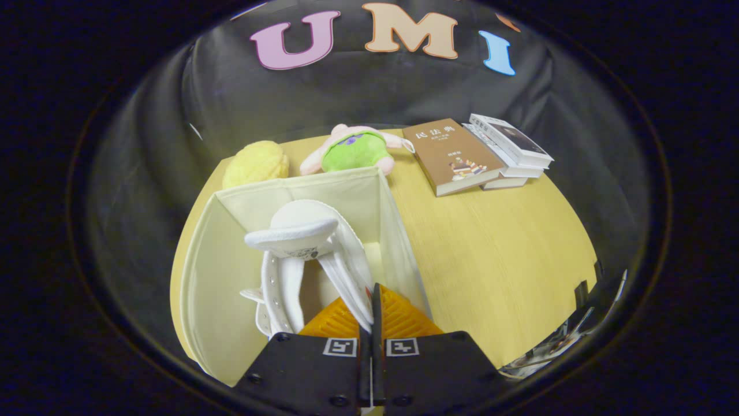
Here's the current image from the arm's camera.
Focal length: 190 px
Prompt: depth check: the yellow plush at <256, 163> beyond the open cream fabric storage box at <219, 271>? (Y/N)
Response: Y.

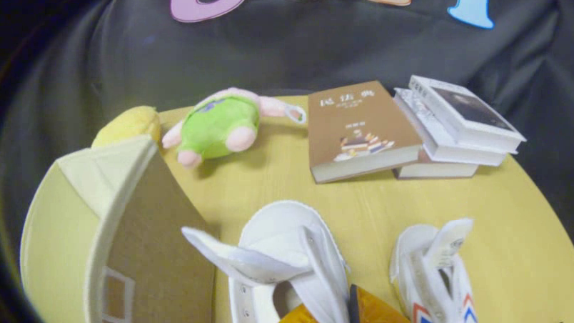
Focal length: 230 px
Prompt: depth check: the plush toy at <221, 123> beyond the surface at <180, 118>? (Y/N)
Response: N.

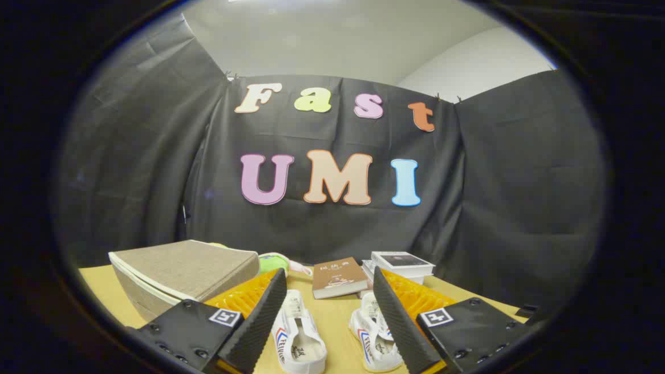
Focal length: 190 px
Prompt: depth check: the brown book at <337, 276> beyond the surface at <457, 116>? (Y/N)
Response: N.

